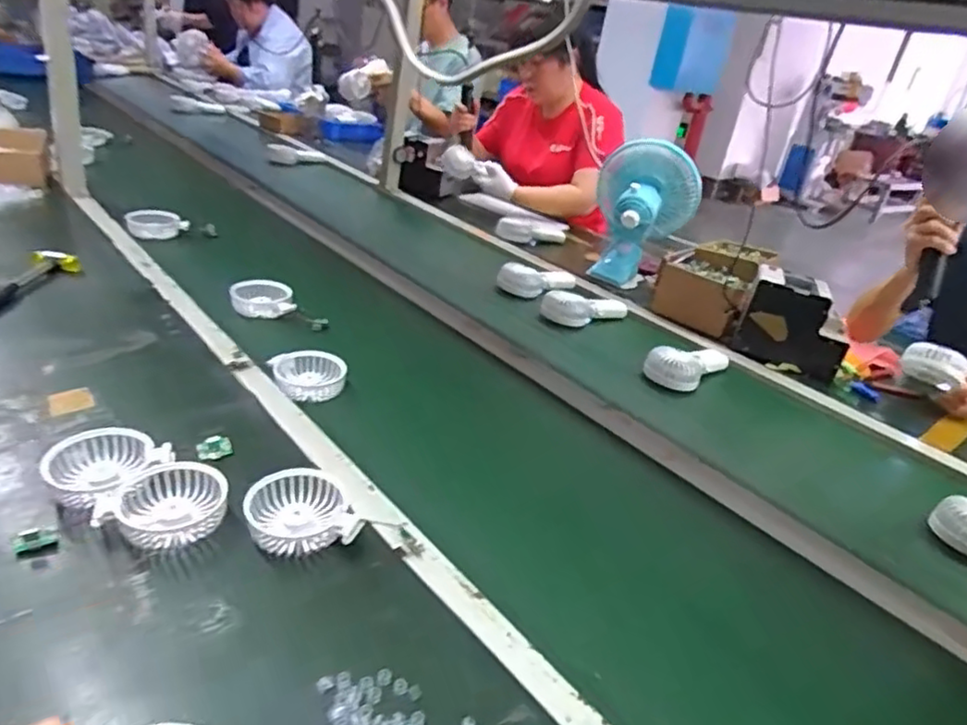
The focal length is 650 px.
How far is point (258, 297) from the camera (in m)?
1.032
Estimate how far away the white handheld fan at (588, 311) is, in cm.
125.2
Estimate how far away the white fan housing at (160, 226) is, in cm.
129.6
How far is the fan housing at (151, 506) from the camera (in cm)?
59.0
